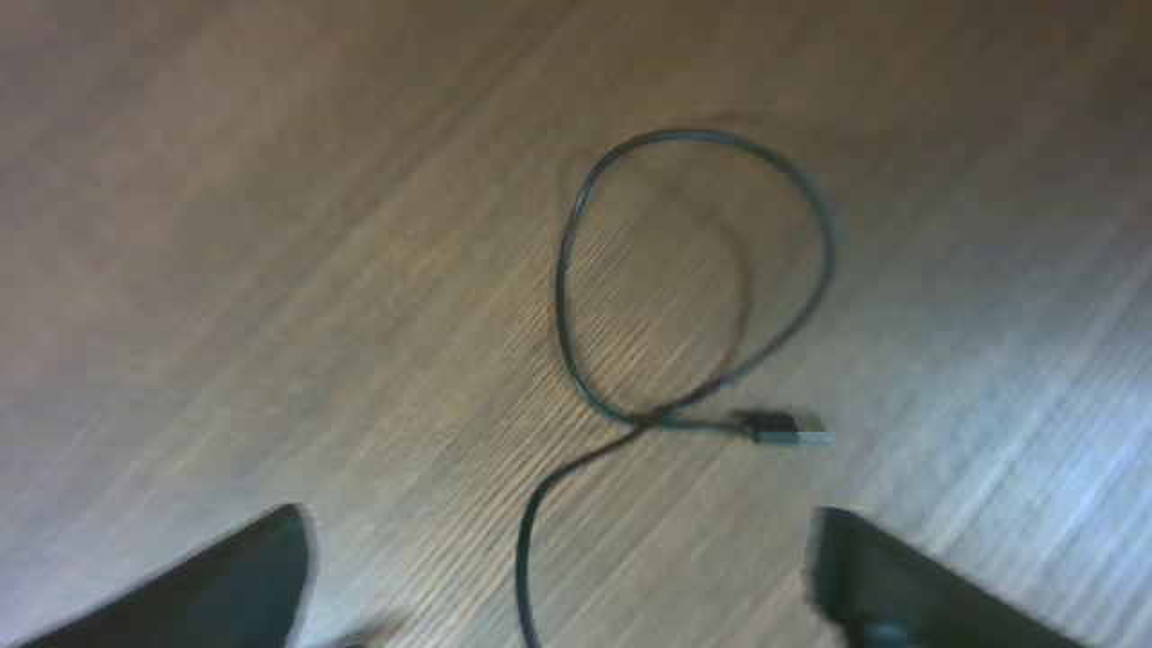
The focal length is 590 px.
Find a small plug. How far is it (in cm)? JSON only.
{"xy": [774, 425], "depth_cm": 23.0}
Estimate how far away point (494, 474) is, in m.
0.229
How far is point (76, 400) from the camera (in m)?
0.234
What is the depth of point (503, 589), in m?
0.224
